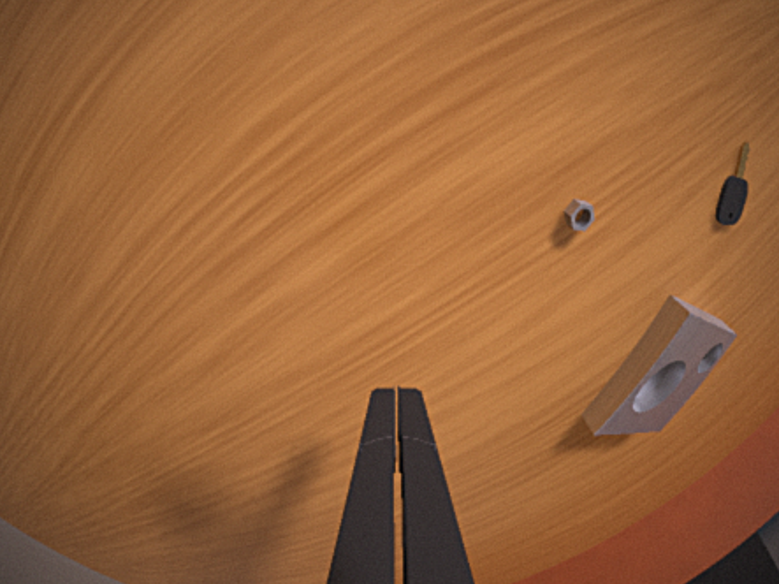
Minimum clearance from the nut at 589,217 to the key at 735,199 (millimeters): 85
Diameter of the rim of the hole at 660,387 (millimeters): 39
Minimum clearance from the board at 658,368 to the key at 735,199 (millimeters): 45
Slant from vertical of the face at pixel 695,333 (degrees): 90
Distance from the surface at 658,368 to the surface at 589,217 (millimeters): 101
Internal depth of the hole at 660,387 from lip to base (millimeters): 11
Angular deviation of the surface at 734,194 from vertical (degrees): 88
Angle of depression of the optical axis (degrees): 57
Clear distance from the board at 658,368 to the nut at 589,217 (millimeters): 81
